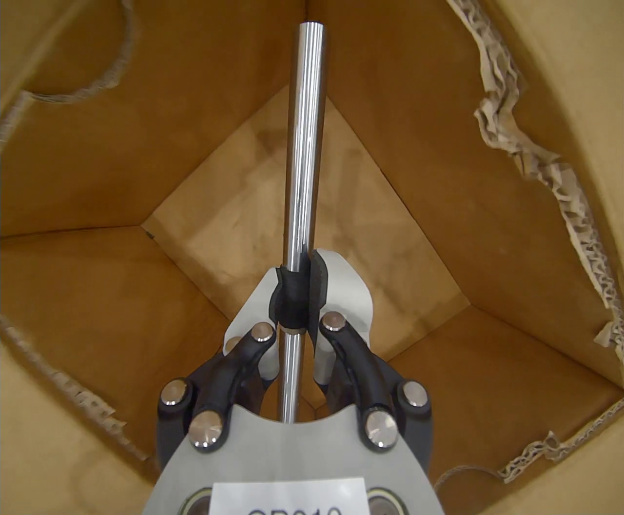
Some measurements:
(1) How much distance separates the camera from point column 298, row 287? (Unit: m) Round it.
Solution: roughly 0.12 metres
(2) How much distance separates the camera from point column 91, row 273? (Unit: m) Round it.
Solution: roughly 0.16 metres
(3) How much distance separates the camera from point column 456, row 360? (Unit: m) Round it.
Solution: roughly 0.21 metres
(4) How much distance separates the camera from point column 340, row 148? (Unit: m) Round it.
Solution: roughly 0.21 metres
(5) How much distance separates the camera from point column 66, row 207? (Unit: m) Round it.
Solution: roughly 0.14 metres
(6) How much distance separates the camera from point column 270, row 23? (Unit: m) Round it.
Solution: roughly 0.12 metres
